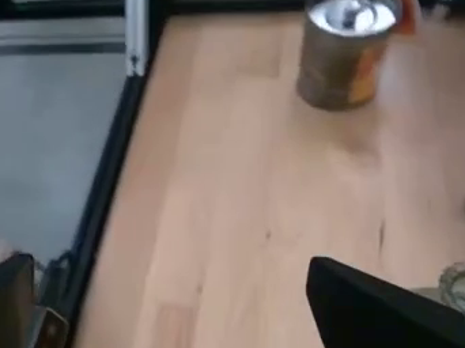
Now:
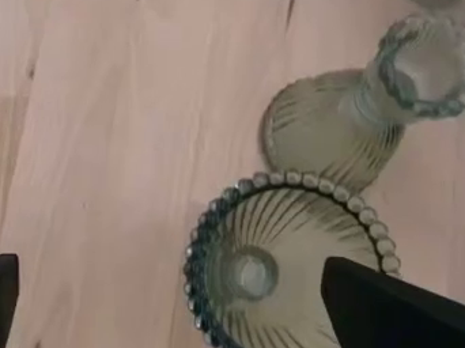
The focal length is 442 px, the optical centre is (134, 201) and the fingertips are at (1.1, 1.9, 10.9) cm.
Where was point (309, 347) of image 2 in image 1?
out of view
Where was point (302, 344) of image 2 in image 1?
out of view
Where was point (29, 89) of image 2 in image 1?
[198, 301]
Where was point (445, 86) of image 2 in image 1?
out of view
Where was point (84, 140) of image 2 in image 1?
[239, 337]
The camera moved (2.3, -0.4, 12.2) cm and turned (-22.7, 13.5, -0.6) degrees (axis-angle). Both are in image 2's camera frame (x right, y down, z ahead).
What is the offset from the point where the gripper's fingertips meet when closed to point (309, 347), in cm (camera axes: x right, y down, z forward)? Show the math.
Same point in image 1: out of view, so can't triangulate
Estimated depth: about 14.5 cm
Right of the camera = (x - centre x) * depth / focal length = (309 - 134) * 14.5 / 442 = 5.7 cm
Down from the camera = (y - centre y) * depth / focal length = (347 - 201) * 14.5 / 442 = 4.8 cm
From the fingertips = (right, down, depth) - fingertips = (5.7, 4.8, 14.5) - (1.1, 1.9, 10.9) = (4.6, 2.9, 3.6) cm
If I closed now, would that point be between the fingertips? no
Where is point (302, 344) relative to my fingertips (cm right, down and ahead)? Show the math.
Same point in image 1: out of view, so can't triangulate
Estimated depth: about 14.7 cm
Right of the camera = (x - centre x) * depth / focal length = (302 - 134) * 14.7 / 442 = 5.6 cm
Down from the camera = (y - centre y) * depth / focal length = (344 - 201) * 14.7 / 442 = 4.8 cm
From the fingertips = (right, down, depth) - fingertips = (5.6, 4.8, 14.7) - (1.1, 1.9, 10.9) = (4.5, 2.9, 3.8) cm
If I closed now, would that point be between the fingertips? no
